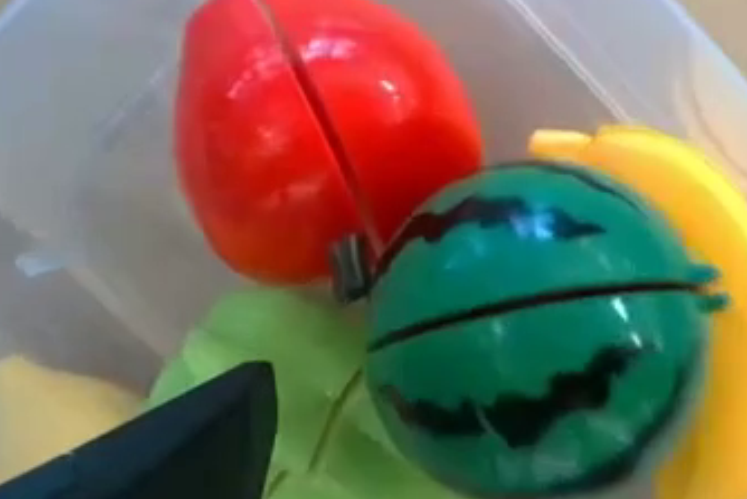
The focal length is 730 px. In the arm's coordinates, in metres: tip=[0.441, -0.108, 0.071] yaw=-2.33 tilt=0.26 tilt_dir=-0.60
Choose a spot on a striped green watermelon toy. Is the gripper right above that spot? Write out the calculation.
Striped green watermelon toy: pixel (540, 294)
Going straight down, the gripper lands at: (530, 389)
Error right in the picture ~ 0.001 m
Error up in the picture ~ 0.015 m
Picture right, in the arm's axes = (cos(yaw), sin(yaw)) = (cos(-2.33), sin(-2.33)) = (-0.688, -0.725)
Picture up, in the arm's axes = (-sin(yaw), cos(yaw)) = (0.725, -0.688)
Move = error right * picture right + error up * picture up = 0.001 * (-0.688, -0.725) + 0.015 * (0.725, -0.688) = (0.010, -0.011) m
Goal = tip + move = (0.441, -0.108) + (0.010, -0.011) = (0.451, -0.119) m
Distance to move = sqrt(0.010**2 + (-0.011)**2) = 0.015 m
Lined up (within 0.02 m)? 0.015 < 0.02, so yes
